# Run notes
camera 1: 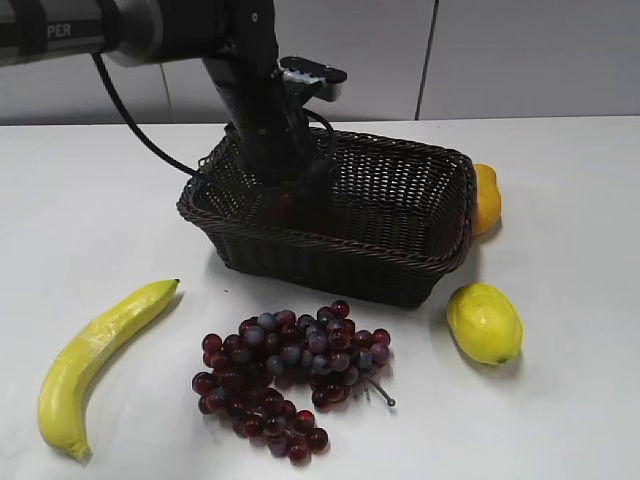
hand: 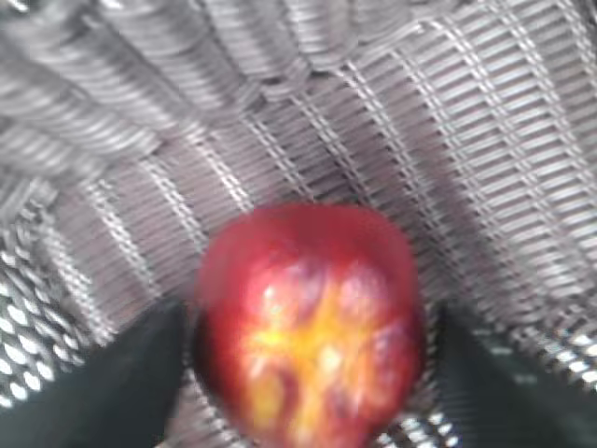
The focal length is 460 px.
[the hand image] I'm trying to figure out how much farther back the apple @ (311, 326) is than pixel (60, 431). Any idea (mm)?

29

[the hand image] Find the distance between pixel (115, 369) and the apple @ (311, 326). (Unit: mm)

37

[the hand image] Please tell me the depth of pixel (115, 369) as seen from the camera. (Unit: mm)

84

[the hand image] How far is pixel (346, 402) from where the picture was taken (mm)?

93

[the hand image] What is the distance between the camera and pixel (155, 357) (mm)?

99

